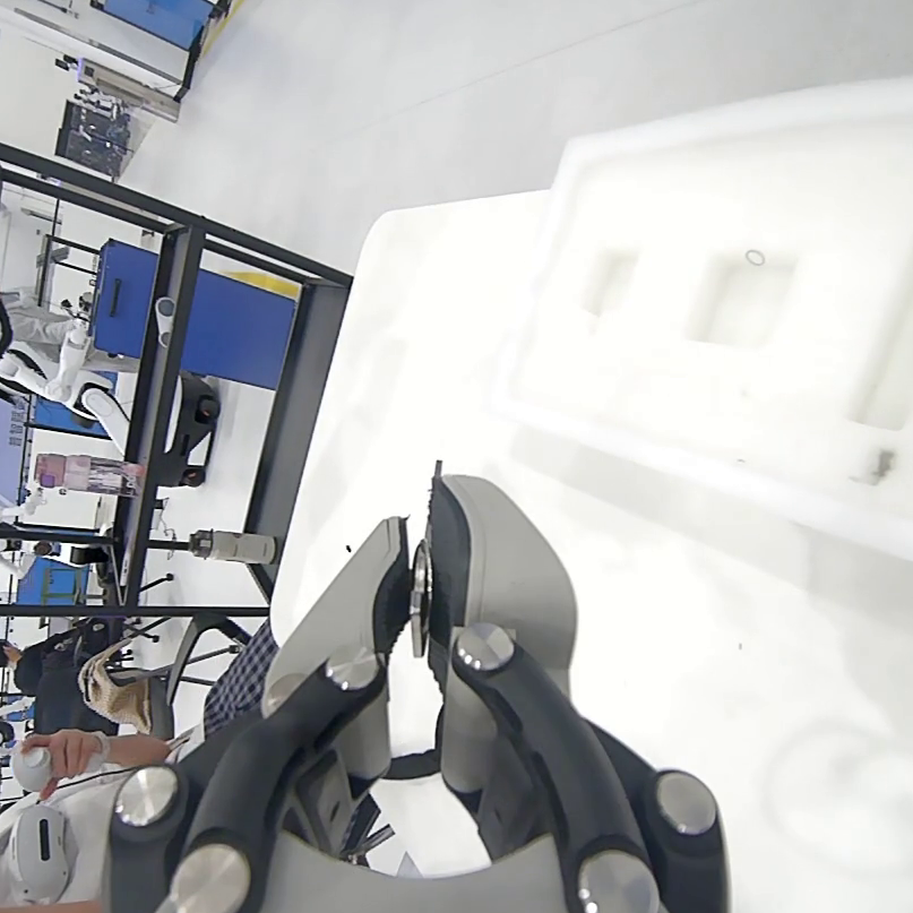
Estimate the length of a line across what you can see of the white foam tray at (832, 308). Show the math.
Actual size ≈ 20.2 cm
Edge pixels: (743, 497), (886, 81)
Apparent size = √((886 − 743)² + (497 − 81)²) = 440 px
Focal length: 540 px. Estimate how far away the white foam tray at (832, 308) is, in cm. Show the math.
Distance = focal length × actual size ÷ apparent size = 540 × 20.2 ÷ 440 = 24.8 cm
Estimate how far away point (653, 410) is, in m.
0.31
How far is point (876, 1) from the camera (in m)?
0.74
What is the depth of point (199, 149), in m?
4.43
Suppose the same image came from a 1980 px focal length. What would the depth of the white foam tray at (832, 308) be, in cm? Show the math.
Distance = focal length × actual size ÷ apparent size = 1980 × 20.2 ÷ 440 = 90.9 cm
